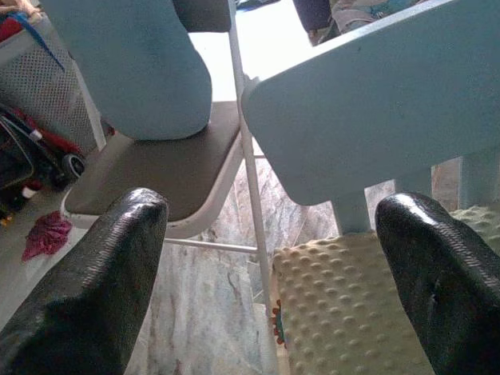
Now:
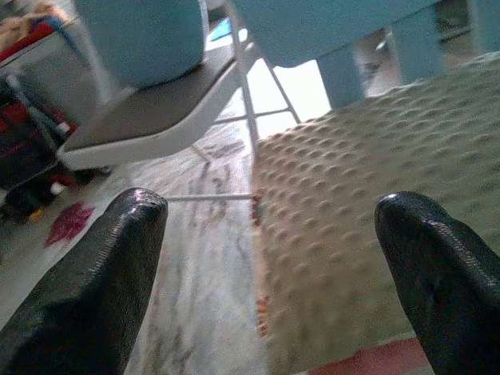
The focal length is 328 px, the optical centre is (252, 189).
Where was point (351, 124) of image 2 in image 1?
[364, 268]
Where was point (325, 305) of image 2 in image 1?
out of view
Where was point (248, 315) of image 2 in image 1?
[242, 352]
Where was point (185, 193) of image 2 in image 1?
hidden
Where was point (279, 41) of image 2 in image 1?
[307, 189]
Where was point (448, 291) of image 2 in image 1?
on the gripper
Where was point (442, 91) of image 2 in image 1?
hidden
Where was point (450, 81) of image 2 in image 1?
hidden
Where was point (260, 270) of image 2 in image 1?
out of view
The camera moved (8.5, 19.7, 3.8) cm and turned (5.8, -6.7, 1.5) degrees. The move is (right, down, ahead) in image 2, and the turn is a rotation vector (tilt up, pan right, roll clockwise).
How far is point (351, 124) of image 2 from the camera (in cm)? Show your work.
In image 1: (364, 268)
Lens distortion: small
With the camera's turn undone = (364, 268) rotated by (-5.8, 6.7, -1.5) degrees = (416, 305)
Shift in y = 305 - 124 = 181 px
Pixels from centre = 305 - 189 = 116 px
Depth = (focal length * move down - pixels from centre * move ahead) / shift = (328 * 19.7 - 116 * 3.8) / 181 = (6461.6 - 440.8) / 181 = 6020.8 / 181 = 33.3 cm
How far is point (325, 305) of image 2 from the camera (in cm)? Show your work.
In image 1: out of view, so can't triangulate
Depth ~ 20.5 cm
